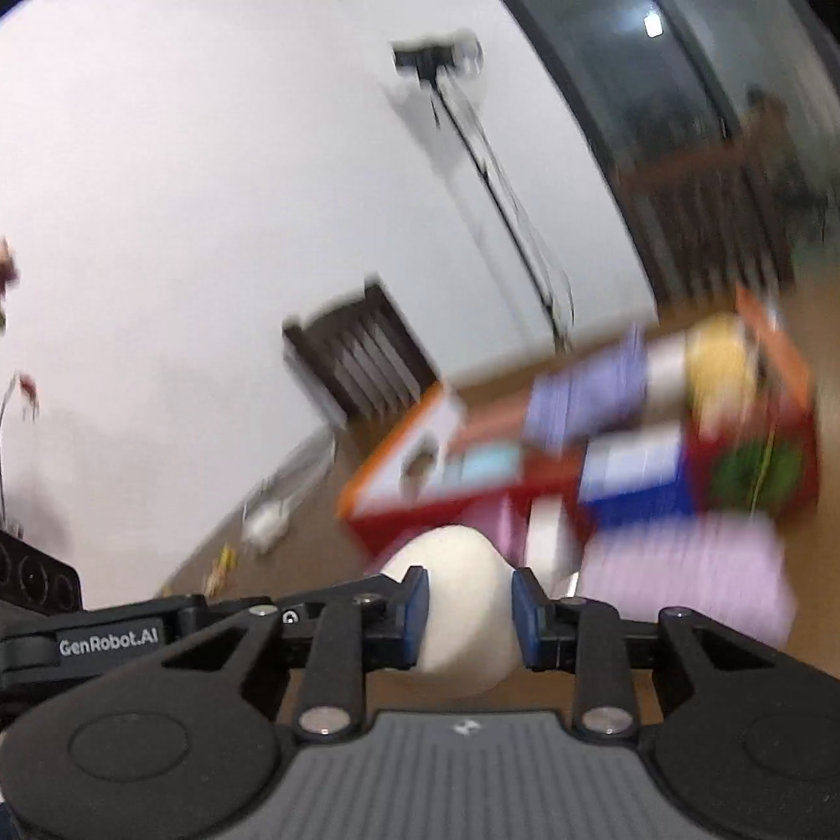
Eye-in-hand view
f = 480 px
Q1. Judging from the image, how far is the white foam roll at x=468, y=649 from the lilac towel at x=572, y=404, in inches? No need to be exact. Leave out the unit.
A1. 12

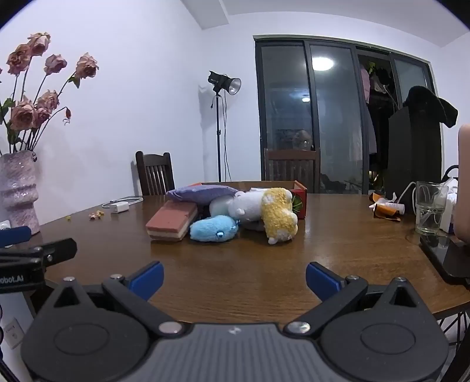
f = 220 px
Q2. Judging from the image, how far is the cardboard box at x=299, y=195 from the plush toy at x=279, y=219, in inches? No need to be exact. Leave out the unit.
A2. 6

